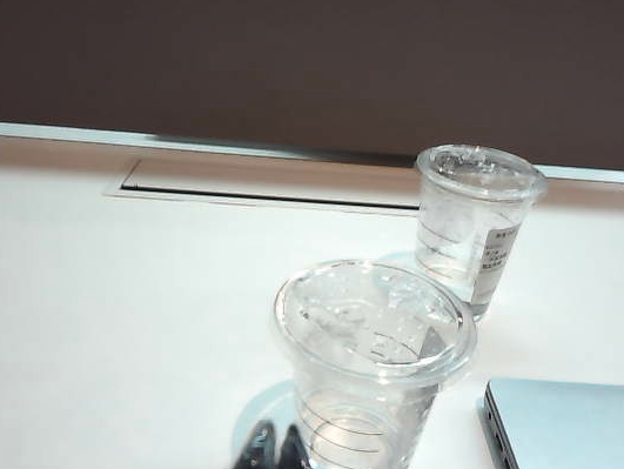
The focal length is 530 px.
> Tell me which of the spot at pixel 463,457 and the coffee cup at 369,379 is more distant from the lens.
the spot at pixel 463,457
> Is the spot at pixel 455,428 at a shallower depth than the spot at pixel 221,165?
yes
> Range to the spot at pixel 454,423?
33.8cm
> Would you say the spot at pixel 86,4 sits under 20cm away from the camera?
no
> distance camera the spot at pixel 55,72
64.1cm
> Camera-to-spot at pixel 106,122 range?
67.6cm
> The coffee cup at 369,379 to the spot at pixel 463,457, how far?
13.9cm
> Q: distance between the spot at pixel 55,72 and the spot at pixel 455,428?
58.7cm
